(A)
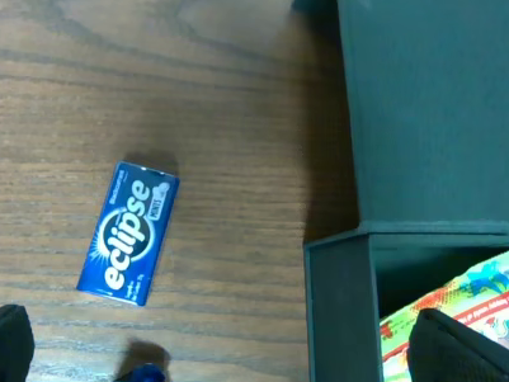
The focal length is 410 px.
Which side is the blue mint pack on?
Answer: left
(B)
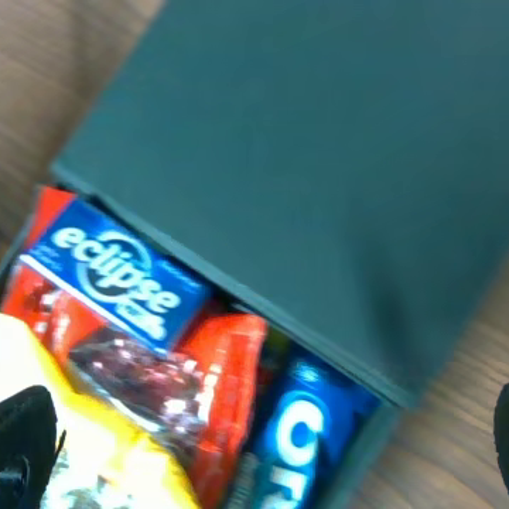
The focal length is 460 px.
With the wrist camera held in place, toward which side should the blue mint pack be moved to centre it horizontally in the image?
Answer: right
